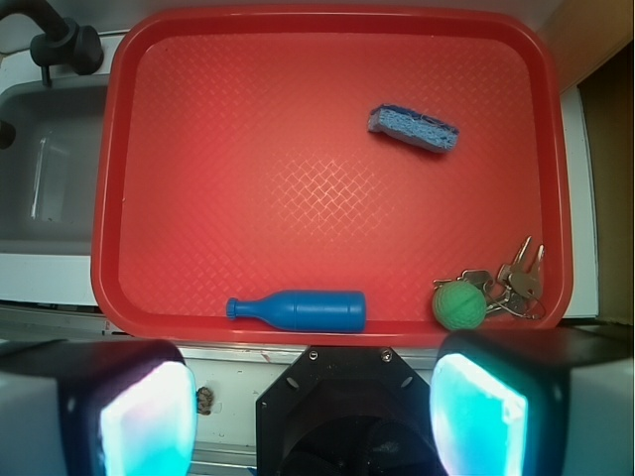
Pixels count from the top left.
Seen from the camera, point [67, 224] lies at a depth of 313 mm.
Measured in 3D, the distance from point [328, 69] to point [611, 104] is 269 mm.
Straight-line distance, point [67, 224] to point [311, 74]: 281 mm.
The range from the camera to point [369, 297] is 286 mm.
As far as I can tell, point [360, 185] is 297 mm from the camera.
From where the picture was taken, point [611, 104] is about 269 mm away.
